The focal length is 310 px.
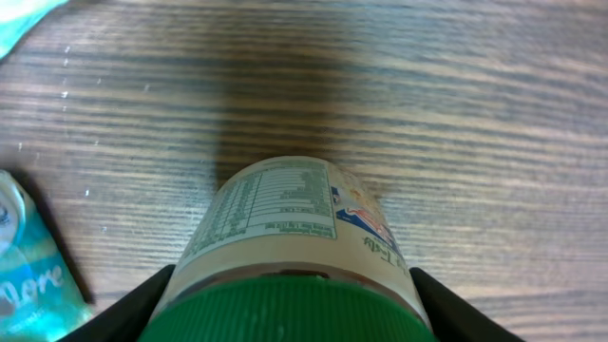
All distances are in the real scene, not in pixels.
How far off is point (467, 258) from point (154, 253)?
0.132 metres

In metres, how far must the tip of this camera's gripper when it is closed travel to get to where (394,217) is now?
0.049

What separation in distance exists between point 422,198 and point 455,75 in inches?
1.79

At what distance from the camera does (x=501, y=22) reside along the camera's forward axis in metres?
0.094

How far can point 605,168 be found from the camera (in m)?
0.113

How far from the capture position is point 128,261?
5.14 inches

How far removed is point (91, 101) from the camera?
10.4cm

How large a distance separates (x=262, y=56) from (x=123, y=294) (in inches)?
4.79

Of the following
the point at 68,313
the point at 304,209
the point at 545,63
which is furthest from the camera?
the point at 68,313

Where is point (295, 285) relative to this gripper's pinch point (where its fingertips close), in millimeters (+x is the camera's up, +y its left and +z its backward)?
(13, 1, 38)

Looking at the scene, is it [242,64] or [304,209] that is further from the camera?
[242,64]

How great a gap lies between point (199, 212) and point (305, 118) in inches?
2.19

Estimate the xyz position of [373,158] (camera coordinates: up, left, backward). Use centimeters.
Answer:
(0.4, -2.6, -11.2)

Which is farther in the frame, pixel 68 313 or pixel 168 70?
pixel 68 313

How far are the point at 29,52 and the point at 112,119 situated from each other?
3.0 centimetres

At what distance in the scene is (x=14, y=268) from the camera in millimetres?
105

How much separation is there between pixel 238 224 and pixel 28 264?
3.62 inches

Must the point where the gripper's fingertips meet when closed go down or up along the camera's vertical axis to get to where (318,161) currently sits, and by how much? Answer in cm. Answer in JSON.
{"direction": "up", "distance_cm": 3.8}

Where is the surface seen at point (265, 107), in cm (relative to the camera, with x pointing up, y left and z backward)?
(2.1, 1.2, -10.5)

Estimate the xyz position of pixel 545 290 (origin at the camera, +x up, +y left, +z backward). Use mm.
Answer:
(-54, -110, -137)

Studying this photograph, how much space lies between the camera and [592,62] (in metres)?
0.098

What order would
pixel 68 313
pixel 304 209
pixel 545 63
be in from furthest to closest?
pixel 68 313, pixel 545 63, pixel 304 209

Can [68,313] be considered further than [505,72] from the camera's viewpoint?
Yes

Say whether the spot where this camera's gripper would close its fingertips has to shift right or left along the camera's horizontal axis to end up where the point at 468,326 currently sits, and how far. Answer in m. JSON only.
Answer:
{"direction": "right", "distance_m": 0.033}

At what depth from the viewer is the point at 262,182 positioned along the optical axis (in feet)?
0.305

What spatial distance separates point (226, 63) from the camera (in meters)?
0.099

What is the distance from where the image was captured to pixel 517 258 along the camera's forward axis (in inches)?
5.11
